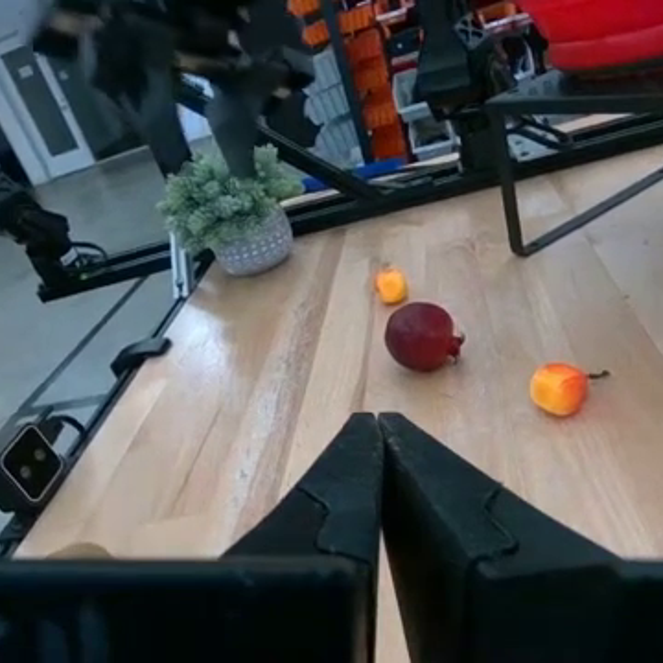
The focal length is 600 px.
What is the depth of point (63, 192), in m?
5.163
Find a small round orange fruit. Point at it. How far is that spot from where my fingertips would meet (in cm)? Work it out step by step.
Where the fingertips would meet: pixel (372, 437), depth ~ 10.9 cm
Small round orange fruit: pixel (560, 380), depth ~ 33.2 cm
Forward = object depth - fingertip depth = 33.2 - 10.9 = 22.3 cm
Right of the fingertips ~ 12.7 cm
Down from the fingertips ~ 0.6 cm
Distance = sqrt(forward**2 + right**2 + down**2) = sqrt(22.3**2 + 12.7**2 + 0.6**2) = 25.7 cm
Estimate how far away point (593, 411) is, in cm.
33.6
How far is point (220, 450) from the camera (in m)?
0.418
